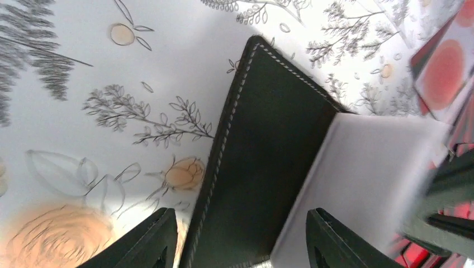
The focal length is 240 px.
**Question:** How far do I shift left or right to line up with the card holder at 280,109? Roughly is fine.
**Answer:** right: 2 cm

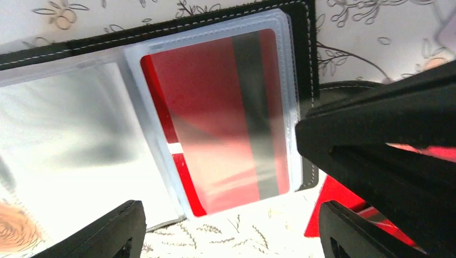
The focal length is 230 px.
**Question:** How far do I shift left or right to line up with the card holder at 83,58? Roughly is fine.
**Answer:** left: 6 cm

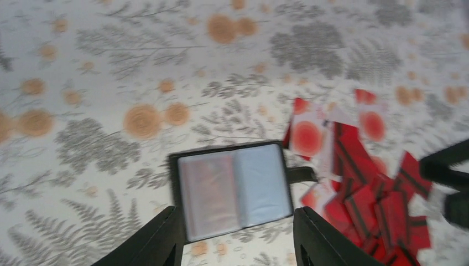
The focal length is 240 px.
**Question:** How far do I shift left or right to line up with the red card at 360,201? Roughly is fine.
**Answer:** right: 19 cm

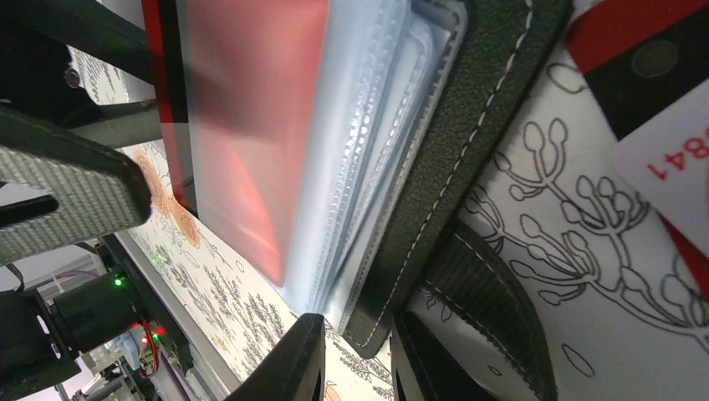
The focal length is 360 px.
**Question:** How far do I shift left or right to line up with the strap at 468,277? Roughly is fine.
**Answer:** right: 2 cm

